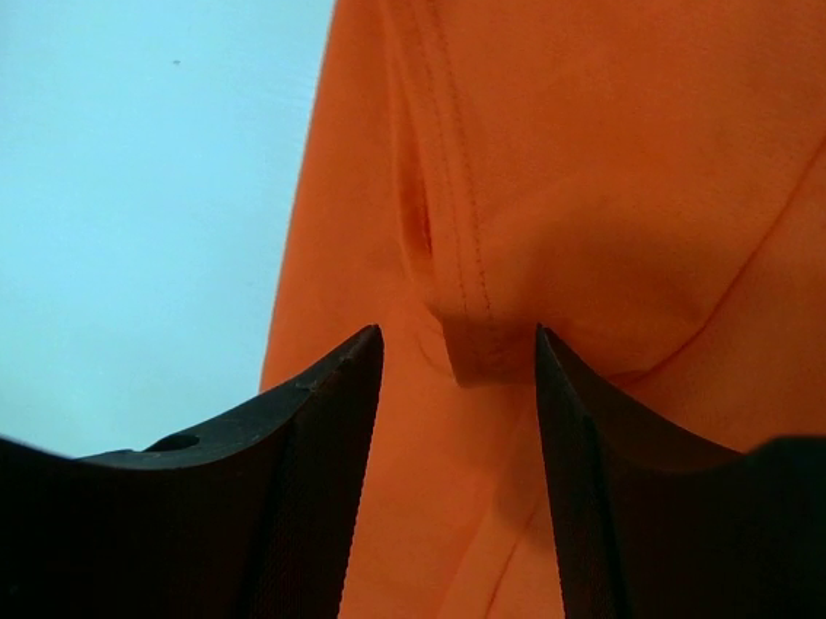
1. What's the spacing between the jaw tips and the orange cloth near column 656, row 139?
7.0 cm
